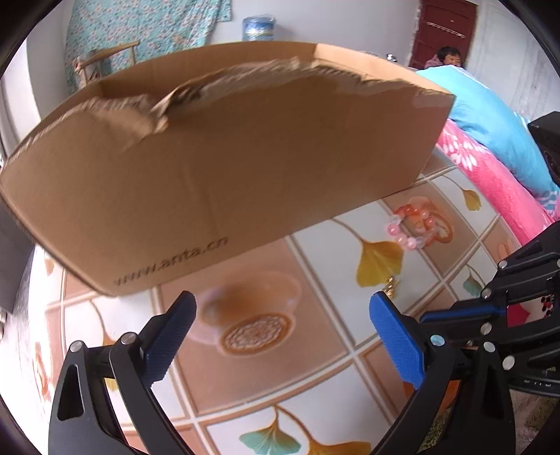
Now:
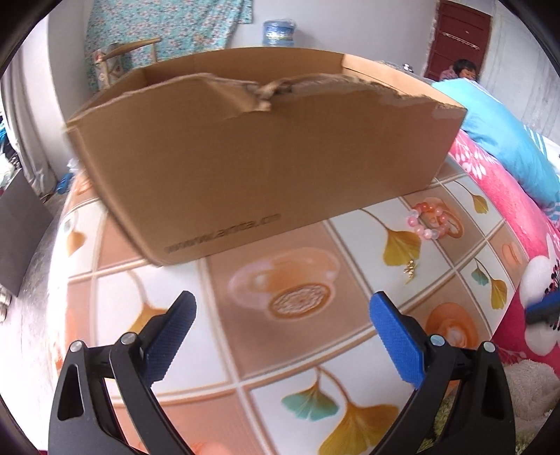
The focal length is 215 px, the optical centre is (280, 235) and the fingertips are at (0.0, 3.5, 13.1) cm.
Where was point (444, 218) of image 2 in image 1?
[431, 221]
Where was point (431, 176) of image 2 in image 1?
[416, 172]
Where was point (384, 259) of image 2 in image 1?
[358, 279]
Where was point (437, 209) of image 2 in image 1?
[423, 211]
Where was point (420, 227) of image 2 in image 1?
[402, 236]
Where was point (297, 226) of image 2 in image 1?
[254, 246]
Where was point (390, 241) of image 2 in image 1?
[365, 256]
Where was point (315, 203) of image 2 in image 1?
[272, 219]
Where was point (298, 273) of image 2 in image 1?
[253, 302]
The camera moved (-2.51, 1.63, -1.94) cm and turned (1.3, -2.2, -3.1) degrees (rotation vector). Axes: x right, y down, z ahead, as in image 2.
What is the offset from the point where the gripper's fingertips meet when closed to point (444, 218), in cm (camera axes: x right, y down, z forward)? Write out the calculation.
In image 1: (431, 221)
Lens distortion: too large to triangulate
Depth by eye: about 17.5 cm
Right of the camera: about 16.9 cm
Down from the camera: about -1.8 cm
From the fingertips = (right, down, depth) - fingertips = (16.9, -1.8, 17.5) - (0.0, 3.5, 13.1) = (16.9, -5.3, 4.4) cm
Is that point where the fingertips would close? no
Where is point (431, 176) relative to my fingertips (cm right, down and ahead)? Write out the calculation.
In image 1: (416, 172)
Lens distortion: too large to triangulate
Depth by eye: about 19.3 cm
Right of the camera: about 17.0 cm
Down from the camera: about -6.7 cm
From the fingertips = (right, down, depth) - fingertips = (17.0, -6.7, 19.3) - (0.0, 3.5, 13.1) = (17.0, -10.2, 6.2) cm
Is that point where the fingertips would close? no
